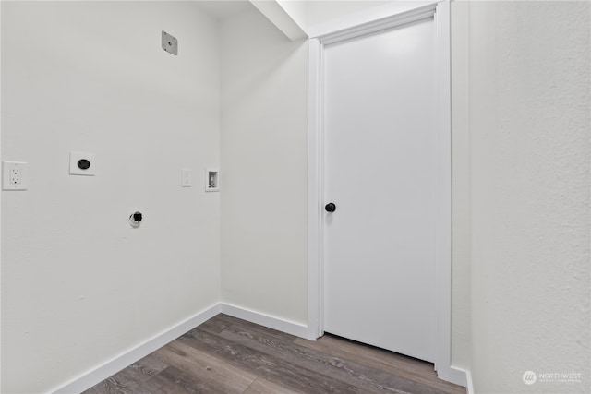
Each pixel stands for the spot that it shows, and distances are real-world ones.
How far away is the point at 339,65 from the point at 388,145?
64cm

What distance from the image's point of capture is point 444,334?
1415 millimetres

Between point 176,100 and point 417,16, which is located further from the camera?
point 176,100

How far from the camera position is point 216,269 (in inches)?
86.0

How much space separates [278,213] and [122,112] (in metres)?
1.16

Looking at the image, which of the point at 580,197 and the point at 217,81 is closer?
the point at 580,197

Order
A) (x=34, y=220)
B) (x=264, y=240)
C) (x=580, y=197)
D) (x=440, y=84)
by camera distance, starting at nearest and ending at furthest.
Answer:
(x=580, y=197) → (x=34, y=220) → (x=440, y=84) → (x=264, y=240)

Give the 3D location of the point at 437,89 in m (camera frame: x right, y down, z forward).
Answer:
(0.79, -0.60, 1.46)

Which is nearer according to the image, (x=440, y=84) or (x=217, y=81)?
(x=440, y=84)

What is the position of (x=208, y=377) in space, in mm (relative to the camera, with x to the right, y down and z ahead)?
(-478, 992, 1437)

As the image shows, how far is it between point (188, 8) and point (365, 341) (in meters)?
2.65

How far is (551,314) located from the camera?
381 mm

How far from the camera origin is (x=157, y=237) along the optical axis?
173 cm

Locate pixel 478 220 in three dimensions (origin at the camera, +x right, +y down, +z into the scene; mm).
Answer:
(748, 98, 1069)

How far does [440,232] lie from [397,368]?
2.67 feet

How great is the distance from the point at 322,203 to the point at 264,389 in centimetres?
112

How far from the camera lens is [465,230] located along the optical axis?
4.51ft

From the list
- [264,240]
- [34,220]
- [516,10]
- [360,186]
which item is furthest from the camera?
[264,240]

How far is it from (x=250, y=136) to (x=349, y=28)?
0.99 m

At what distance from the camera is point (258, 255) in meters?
2.04

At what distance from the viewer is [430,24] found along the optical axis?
1.50 meters

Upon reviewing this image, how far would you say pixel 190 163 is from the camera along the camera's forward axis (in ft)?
6.42

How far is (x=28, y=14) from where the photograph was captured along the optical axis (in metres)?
1.17
